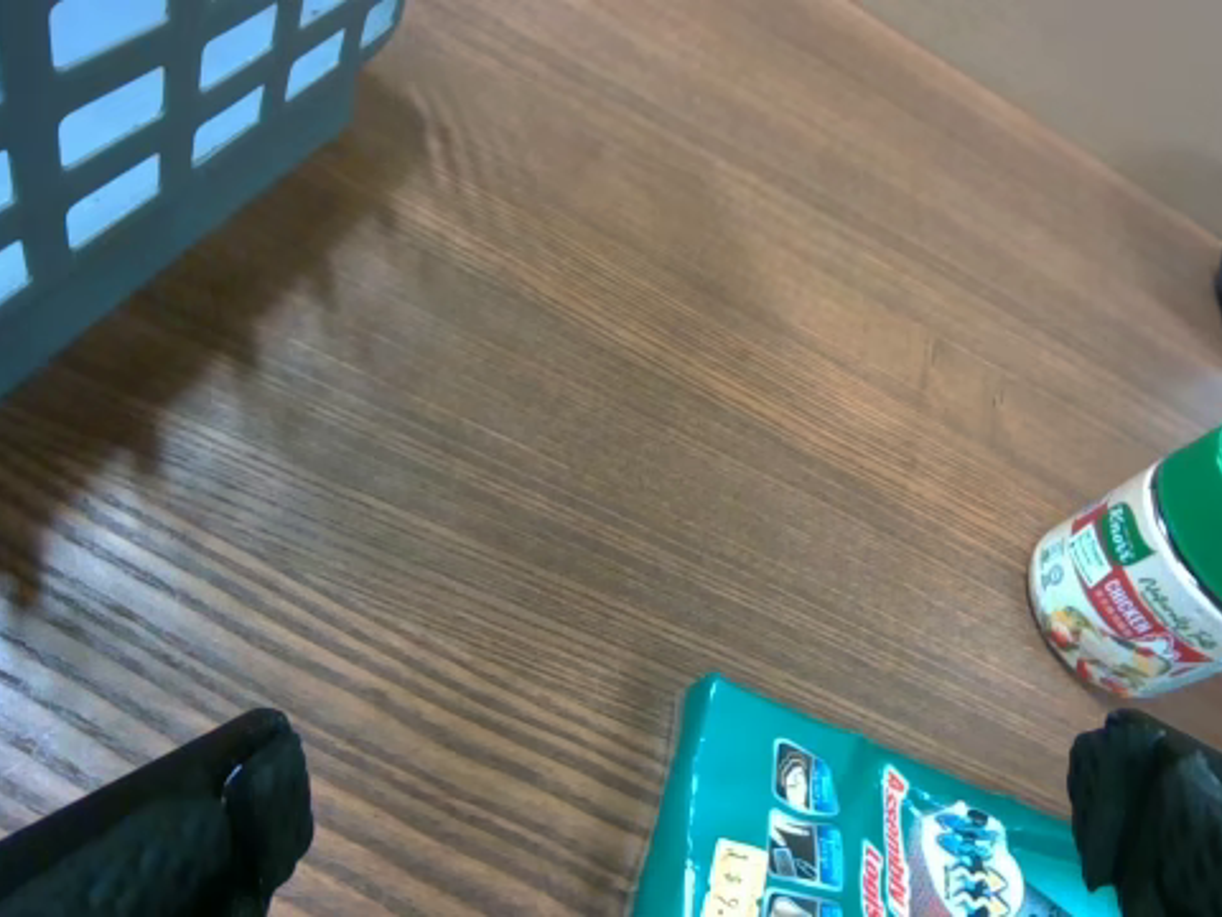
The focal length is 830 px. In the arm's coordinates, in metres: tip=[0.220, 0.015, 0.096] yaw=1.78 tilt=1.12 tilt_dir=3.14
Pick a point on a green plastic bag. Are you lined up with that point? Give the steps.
Green plastic bag: pixel (810, 829)
Where the gripper would land if lowered straight down: (485, 889)
Offset right in the image ≈ 0.072 m
Offset up in the image ≈ 0.015 m
Image right, in the arm's axes = (cos(yaw), sin(yaw)) = (cos(1.78), sin(1.78)) = (-0.208, 0.978)
Image up, in the arm's axes = (-sin(yaw), cos(yaw)) = (-0.978, -0.208)
Move = offset right × image right + offset up × image up = 0.072 × (-0.208, 0.978) + 0.015 × (-0.978, -0.208) = (-0.030, 0.067) m
Target = tip + move = (0.220, 0.015) + (-0.030, 0.067) = (0.190, 0.082) m
Length of the move = √((-0.030)² + 0.067²) = 0.073 m
Lined up (within 0.02 m)? 0.073 ≥ 0.02, so no
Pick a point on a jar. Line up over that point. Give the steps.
Jar: pixel (1218, 561)
Where the gripper would land if lowered straight down: (485, 889)
Offset right in the image ≈ 0.183 m
Offset up in the image ≈ 0.088 m
Image right, in the arm's axes = (cos(yaw), sin(yaw)) = (cos(1.78), sin(1.78)) = (-0.208, 0.978)
Image up, in the arm's axes = (-sin(yaw), cos(yaw)) = (-0.978, -0.208)
Move = offset right × image right + offset up × image up = 0.183 × (-0.208, 0.978) + 0.088 × (-0.978, -0.208) = (-0.124, 0.161) m
Target = tip + move = (0.220, 0.015) + (-0.124, 0.161) = (0.096, 0.176) m
Length of the move = √((-0.124)² + 0.161²) = 0.203 m
Lined up to begin with (within 0.02 m)? 0.203 ≥ 0.02, so no
